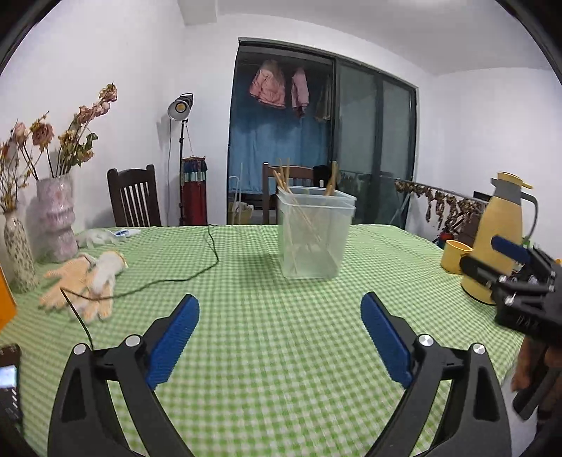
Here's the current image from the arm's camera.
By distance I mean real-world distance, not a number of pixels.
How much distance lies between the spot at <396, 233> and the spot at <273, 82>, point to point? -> 2447 mm
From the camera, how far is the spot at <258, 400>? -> 181 mm
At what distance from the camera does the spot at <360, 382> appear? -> 202 mm
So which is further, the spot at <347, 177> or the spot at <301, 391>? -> the spot at <347, 177>
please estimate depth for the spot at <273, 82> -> 2205 mm
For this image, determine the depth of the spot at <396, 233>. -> 788 mm
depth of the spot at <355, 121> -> 2082 mm
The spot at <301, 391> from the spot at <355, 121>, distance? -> 2540 mm
